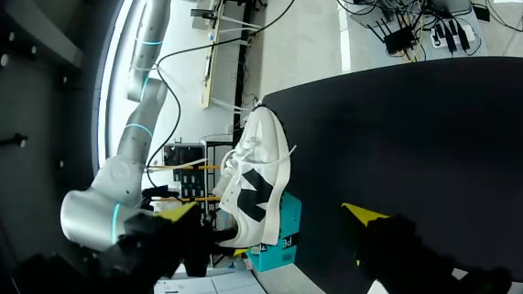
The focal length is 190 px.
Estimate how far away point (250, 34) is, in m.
3.249
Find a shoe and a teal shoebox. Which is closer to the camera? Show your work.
Shoe: at (257, 167), depth: about 32.6 cm
Teal shoebox: at (267, 257), depth: about 59.7 cm
Depths: 32.6 < 59.7
Closer: shoe
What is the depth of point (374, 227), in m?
0.073
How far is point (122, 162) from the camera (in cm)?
29.2
